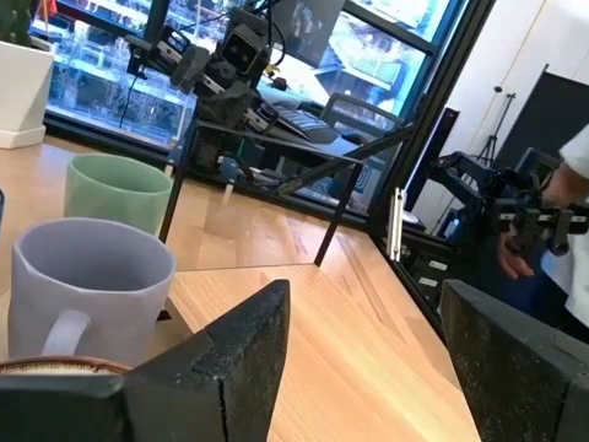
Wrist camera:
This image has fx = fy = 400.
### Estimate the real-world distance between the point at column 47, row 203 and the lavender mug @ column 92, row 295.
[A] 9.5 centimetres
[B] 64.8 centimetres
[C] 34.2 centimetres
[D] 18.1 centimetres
C

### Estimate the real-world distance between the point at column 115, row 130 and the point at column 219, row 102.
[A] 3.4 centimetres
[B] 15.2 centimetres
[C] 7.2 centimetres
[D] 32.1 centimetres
D

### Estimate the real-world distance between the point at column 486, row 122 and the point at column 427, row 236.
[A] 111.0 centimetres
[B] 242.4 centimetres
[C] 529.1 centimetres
B

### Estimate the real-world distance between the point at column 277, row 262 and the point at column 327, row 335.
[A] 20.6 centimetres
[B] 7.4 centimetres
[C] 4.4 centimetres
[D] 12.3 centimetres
A

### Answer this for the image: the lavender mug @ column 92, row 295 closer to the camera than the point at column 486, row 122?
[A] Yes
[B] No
A

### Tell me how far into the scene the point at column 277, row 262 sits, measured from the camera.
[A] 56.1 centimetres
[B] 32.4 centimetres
A

